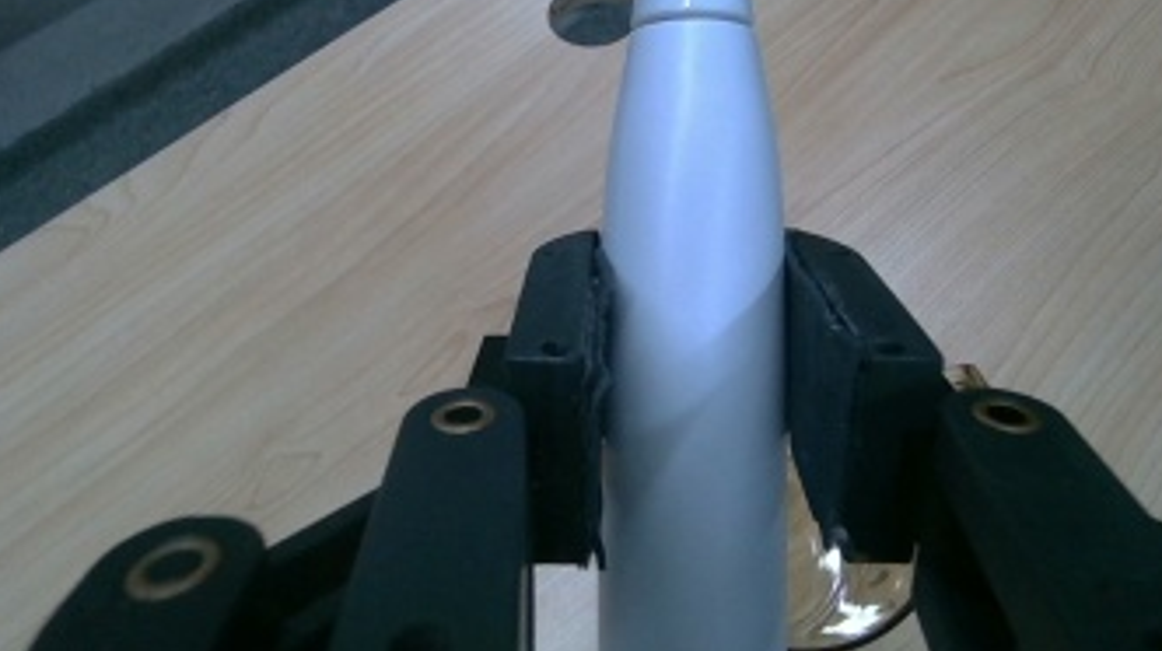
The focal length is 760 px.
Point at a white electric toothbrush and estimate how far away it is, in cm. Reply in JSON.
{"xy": [691, 225], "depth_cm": 9.1}
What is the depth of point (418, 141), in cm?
36.9
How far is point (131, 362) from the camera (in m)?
0.323
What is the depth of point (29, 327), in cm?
33.4
